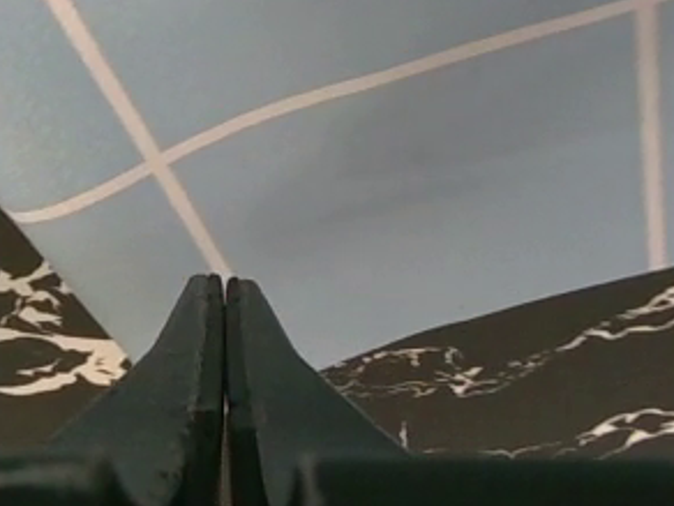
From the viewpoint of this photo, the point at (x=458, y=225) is 18.2 centimetres away.
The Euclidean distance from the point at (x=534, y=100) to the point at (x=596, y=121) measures 1.4 centimetres.
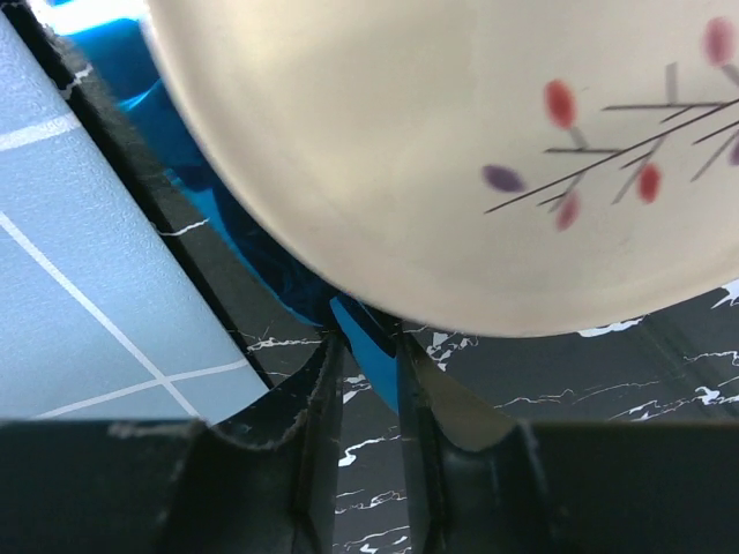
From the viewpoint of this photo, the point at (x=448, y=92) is 9.7 centimetres away.
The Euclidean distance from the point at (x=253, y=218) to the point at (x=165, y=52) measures 4.1 centimetres.
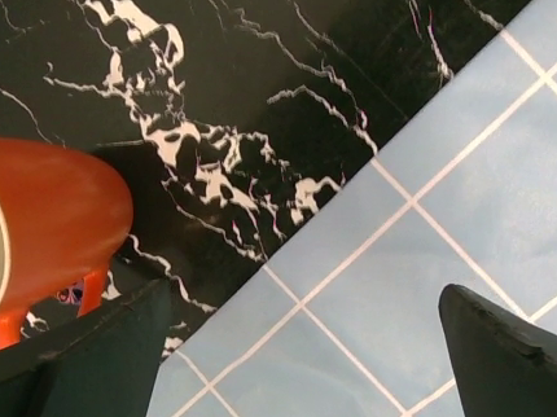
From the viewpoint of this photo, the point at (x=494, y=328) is 10.8 centimetres away.
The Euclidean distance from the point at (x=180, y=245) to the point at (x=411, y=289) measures 13.1 centimetres.
